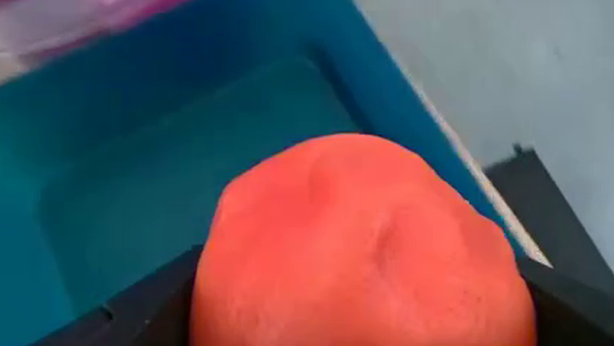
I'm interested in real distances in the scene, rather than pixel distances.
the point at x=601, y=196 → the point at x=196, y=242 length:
1195 mm
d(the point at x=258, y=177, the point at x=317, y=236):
22 mm
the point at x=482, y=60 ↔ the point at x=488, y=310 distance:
1303 mm
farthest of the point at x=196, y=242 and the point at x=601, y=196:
the point at x=601, y=196
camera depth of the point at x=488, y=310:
71 mm
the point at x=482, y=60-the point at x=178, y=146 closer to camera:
the point at x=178, y=146
